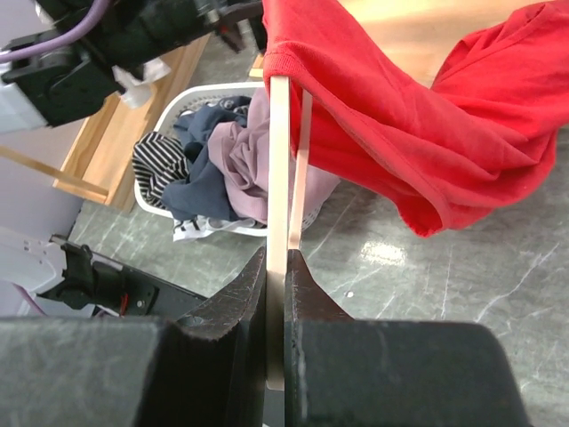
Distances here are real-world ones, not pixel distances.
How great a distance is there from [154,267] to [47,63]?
0.427 m

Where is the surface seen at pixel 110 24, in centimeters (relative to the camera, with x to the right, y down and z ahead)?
(-15.5, -16.1, 29.7)

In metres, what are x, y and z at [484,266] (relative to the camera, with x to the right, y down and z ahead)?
(0.230, 0.065, 0.412)

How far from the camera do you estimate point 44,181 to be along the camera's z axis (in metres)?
0.793

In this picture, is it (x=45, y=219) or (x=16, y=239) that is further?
(x=45, y=219)

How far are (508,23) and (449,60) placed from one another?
2.68 inches

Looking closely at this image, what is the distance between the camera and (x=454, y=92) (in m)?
0.409

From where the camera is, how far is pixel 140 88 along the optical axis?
2.239 feet

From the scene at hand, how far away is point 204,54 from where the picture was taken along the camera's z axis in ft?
2.617

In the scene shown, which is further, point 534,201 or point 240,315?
point 534,201

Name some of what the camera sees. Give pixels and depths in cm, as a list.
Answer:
- basket (209, 87): 61.3 cm

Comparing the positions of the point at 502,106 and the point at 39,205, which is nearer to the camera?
the point at 502,106

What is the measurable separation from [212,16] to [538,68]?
338 mm

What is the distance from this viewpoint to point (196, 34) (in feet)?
0.983

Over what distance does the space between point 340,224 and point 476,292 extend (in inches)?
7.65

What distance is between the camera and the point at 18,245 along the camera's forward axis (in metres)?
0.471

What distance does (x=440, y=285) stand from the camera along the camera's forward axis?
426 mm

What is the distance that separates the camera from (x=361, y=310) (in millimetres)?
459
